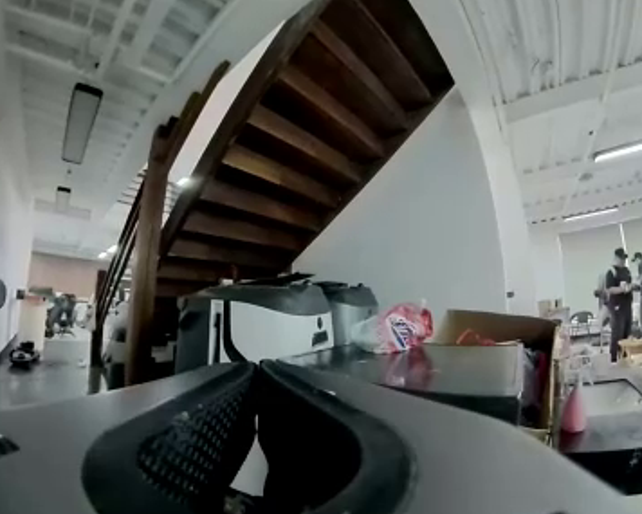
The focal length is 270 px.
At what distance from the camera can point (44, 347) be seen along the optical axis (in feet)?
10.61

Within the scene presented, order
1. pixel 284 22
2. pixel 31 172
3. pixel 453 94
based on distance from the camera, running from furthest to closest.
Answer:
pixel 31 172 → pixel 453 94 → pixel 284 22

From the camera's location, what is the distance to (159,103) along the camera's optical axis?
1746 millimetres

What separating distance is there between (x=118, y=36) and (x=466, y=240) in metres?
2.62

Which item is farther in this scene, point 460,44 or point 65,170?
point 65,170

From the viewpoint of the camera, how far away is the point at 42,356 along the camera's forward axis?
9.101 feet

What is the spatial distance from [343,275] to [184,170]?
1.65m

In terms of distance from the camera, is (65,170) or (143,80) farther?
(65,170)

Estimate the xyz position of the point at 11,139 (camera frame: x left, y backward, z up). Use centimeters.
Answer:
(294.9, -143.5, 108.5)

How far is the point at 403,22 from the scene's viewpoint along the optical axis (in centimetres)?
140.4

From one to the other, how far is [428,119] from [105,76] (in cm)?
275.2

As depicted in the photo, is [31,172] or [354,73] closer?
[354,73]

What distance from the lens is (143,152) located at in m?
2.42

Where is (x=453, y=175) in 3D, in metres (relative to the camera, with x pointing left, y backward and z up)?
(-1.030, -2.028, 0.587)

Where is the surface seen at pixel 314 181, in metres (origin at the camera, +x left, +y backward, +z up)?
(0.039, -2.198, 0.614)

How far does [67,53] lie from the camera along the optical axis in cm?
104.7

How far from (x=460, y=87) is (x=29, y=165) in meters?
5.15

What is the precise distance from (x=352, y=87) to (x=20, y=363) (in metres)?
4.94

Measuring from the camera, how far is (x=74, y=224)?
419.4 cm

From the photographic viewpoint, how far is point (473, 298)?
1924 mm

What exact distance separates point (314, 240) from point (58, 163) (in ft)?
11.76

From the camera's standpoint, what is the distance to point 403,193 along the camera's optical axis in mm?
2240

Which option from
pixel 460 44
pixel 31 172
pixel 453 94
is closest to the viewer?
pixel 460 44
